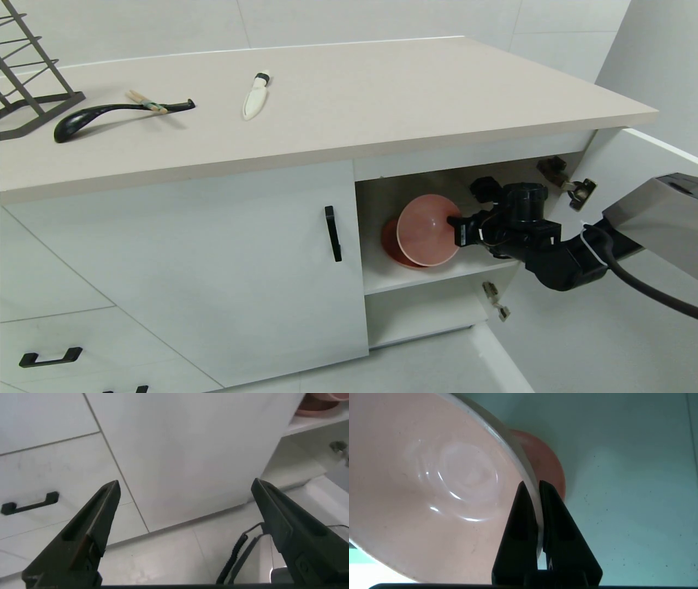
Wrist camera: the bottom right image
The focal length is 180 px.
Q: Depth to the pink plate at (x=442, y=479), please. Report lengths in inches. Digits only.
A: 6.6
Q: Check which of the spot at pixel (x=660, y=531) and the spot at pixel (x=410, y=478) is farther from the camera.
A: spot at pixel (x=660, y=531)
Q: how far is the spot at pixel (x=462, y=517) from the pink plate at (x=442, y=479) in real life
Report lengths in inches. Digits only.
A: 1.7
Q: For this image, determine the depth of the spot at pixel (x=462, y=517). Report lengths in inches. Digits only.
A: 7.1
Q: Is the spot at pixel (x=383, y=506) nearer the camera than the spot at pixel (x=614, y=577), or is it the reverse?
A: spot at pixel (x=383, y=506)
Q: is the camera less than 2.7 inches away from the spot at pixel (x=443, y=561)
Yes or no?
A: no
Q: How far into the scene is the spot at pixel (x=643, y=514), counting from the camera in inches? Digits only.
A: 8.3
